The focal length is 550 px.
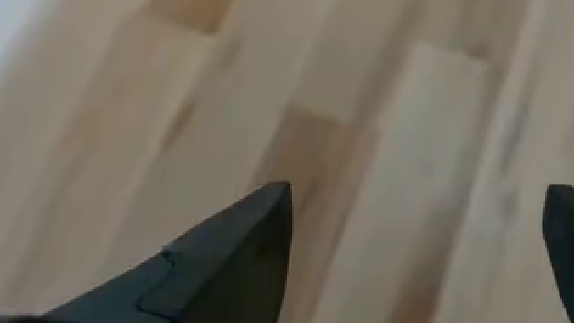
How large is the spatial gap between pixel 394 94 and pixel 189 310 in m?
0.191

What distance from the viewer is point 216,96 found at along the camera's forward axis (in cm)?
25.3

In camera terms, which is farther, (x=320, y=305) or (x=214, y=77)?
(x=214, y=77)

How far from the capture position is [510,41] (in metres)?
0.238

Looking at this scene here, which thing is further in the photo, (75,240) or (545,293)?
(75,240)

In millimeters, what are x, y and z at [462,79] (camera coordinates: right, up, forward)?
(79, 37, 237)

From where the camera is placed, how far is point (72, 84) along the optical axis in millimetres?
266

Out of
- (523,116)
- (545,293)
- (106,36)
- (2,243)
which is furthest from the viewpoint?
(106,36)

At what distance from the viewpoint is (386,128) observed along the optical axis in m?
0.236

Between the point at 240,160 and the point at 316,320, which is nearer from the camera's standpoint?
the point at 316,320

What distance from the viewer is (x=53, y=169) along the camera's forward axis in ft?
0.838

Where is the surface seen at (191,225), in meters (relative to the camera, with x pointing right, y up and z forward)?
(-0.038, -0.026, 0.239)

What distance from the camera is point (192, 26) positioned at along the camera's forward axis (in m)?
0.266

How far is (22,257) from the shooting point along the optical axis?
24.6cm

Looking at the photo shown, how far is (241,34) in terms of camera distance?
0.260 meters

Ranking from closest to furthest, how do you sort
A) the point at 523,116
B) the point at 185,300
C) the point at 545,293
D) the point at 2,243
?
the point at 185,300
the point at 545,293
the point at 523,116
the point at 2,243

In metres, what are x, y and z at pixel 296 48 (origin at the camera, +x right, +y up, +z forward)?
(0.005, 0.052, 0.254)

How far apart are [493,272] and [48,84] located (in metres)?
0.212

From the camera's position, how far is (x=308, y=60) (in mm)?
251

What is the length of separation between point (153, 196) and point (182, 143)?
25 mm

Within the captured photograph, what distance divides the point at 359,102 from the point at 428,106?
31 mm

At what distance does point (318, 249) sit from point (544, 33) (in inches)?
5.58

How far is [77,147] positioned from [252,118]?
0.077m
